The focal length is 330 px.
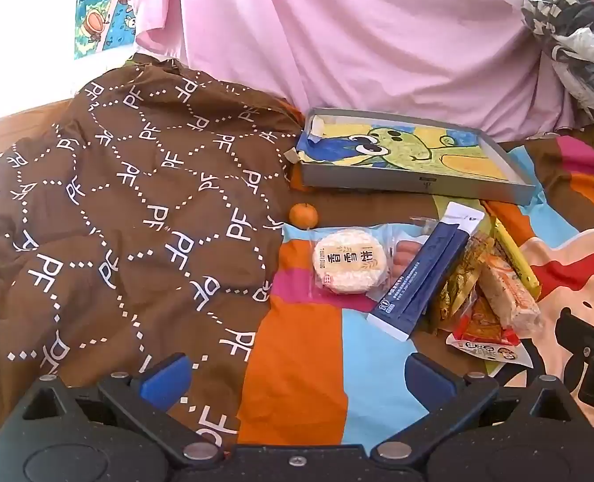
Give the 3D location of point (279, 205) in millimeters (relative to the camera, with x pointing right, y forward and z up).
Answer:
(-22, 407, 44)

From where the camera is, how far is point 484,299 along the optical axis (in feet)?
0.972

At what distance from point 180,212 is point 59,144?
0.181 m

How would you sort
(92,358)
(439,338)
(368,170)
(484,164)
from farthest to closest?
(484,164) → (368,170) → (439,338) → (92,358)

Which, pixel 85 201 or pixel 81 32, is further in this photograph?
pixel 81 32

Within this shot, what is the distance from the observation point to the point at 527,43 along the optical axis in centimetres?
50.2

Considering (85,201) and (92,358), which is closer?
(92,358)

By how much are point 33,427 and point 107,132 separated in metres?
0.398

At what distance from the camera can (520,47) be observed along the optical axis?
511 mm

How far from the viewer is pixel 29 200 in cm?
23.3

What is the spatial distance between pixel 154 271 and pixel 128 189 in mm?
122

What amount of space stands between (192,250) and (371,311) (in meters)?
0.178

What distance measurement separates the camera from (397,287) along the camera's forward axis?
297mm

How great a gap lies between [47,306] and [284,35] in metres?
0.578

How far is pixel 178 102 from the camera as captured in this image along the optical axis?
41.0 centimetres

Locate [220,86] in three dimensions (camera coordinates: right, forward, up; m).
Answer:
(-0.121, 0.482, 0.251)

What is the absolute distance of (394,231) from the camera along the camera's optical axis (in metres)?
0.367

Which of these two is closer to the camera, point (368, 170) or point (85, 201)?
point (85, 201)

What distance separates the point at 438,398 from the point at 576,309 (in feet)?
0.898

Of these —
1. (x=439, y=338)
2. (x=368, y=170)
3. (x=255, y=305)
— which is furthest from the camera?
(x=368, y=170)

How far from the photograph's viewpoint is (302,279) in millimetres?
326

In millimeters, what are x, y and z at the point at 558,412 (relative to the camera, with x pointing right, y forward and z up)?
(75, 62, -46)

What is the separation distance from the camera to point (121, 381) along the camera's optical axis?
0.278 ft
